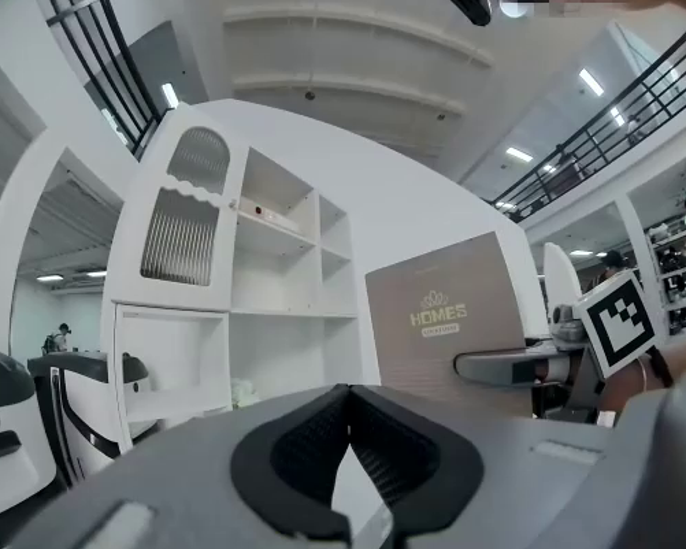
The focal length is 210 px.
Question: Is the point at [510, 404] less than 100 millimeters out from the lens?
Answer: no

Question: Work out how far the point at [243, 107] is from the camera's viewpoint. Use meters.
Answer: about 1.531 meters

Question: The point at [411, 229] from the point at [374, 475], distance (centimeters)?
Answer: about 150.2 centimeters

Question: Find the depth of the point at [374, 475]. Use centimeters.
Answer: about 7.4 centimeters

